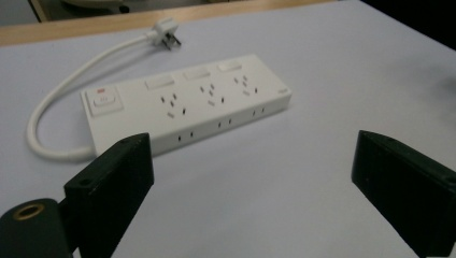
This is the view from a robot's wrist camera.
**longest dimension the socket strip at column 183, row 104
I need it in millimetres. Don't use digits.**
Two hundred ten millimetres.

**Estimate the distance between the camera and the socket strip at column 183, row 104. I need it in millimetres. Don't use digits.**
Two hundred thirty-seven millimetres.

